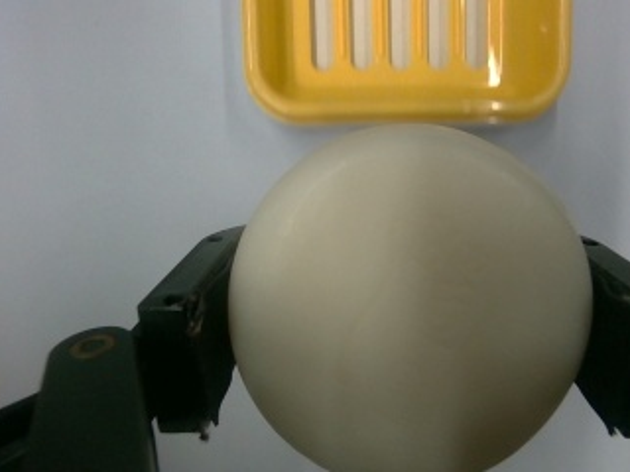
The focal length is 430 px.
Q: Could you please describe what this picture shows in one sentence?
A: A dark two-fingered gripper holds a smooth, rounded cream-coloured object above a pale surface, next to a shiny yellow slotted tray that looks like a soap dish.
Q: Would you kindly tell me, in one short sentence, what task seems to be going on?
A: The gripper seems to be moving a rounded cream object to or from a yellow slotted dish.
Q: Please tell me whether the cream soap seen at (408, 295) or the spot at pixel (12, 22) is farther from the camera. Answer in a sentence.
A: The spot at pixel (12, 22) is farther.
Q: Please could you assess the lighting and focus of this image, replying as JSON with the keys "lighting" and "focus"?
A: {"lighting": "dim and soft, with the near side of the held object in shade and bright reflections on the glossy yellow item", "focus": "slightly soft overall"}
